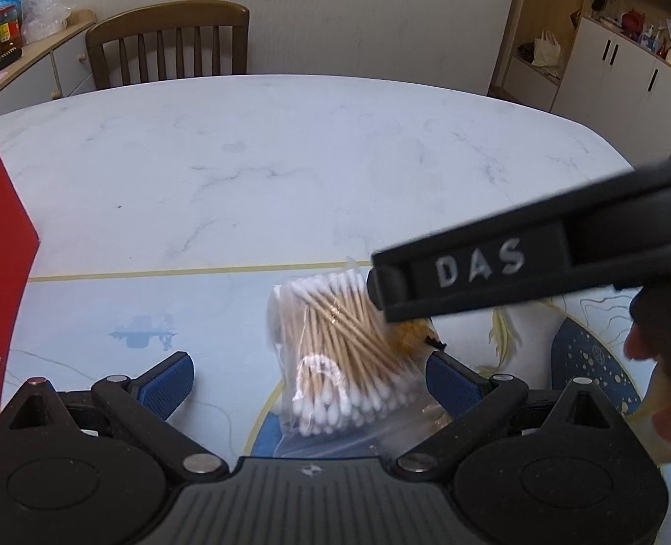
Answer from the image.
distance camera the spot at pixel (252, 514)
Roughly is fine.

48 mm

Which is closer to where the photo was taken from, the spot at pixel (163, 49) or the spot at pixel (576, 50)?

the spot at pixel (163, 49)

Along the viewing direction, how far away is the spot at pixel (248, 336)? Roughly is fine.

176 mm

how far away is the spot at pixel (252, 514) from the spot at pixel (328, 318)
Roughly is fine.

115 mm

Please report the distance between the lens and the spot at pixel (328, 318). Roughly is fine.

161 mm

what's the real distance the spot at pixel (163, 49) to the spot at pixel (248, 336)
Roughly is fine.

1009 mm

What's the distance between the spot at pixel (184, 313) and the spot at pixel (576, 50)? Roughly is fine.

2703 mm

